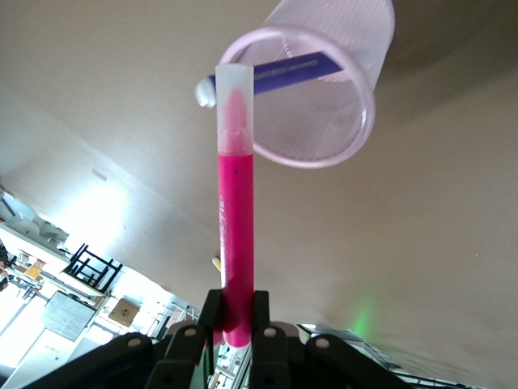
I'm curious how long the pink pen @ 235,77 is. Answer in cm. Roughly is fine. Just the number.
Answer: 12
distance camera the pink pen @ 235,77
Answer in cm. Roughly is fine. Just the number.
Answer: 12
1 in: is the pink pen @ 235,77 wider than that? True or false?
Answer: False
